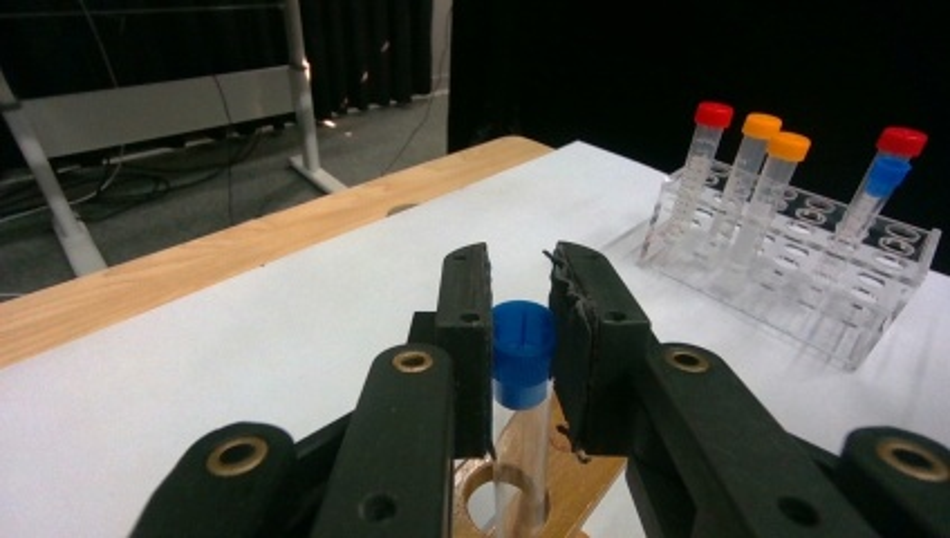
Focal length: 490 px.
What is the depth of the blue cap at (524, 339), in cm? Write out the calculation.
True size ≈ 2.1 cm
Endpoints: (524, 301), (524, 409)
Apparent size = 409 − 301 = 108 px
Distance from the camera = focal length × true size / apparent size = 490 × 2.1 / 108 = 9.5 cm
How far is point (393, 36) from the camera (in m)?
2.28
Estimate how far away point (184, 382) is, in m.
0.26
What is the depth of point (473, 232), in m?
0.41
